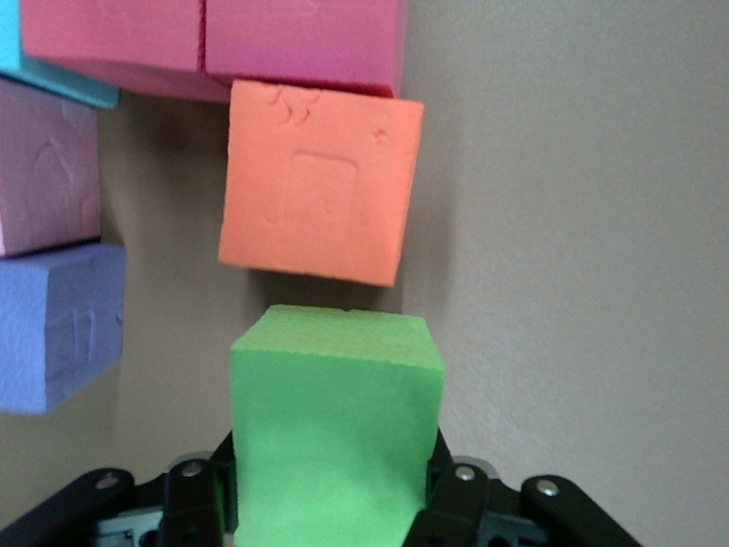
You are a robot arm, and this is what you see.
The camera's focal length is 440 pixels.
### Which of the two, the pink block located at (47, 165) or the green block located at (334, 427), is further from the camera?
the pink block

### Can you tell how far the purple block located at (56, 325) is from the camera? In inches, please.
About 6.6 in from the camera.

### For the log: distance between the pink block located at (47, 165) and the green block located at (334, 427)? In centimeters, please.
It's about 15.3 cm.

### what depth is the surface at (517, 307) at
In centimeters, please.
20.2 cm or so.

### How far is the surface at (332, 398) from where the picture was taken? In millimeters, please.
The camera is 122 mm from the surface at (332, 398).

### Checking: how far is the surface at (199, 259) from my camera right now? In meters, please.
I'd estimate 0.211 m.

